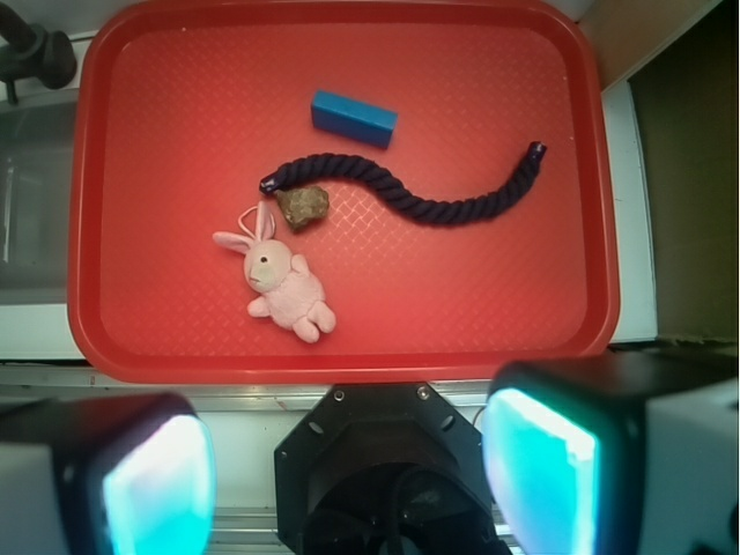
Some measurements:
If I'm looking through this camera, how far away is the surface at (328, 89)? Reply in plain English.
The camera sees the surface at (328, 89) at a depth of 295 mm.
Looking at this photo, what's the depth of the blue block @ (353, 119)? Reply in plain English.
The camera is separated from the blue block @ (353, 119) by 266 mm.
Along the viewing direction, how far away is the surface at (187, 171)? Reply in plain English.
The distance between the camera and the surface at (187, 171) comes out to 288 mm.
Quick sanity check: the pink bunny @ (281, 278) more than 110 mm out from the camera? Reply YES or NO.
YES
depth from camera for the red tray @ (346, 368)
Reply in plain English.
The red tray @ (346, 368) is at a depth of 267 mm.
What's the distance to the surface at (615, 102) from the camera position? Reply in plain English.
The surface at (615, 102) is at a depth of 305 mm.
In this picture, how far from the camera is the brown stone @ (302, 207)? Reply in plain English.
Relative to the camera, the brown stone @ (302, 207) sits at a depth of 267 mm.
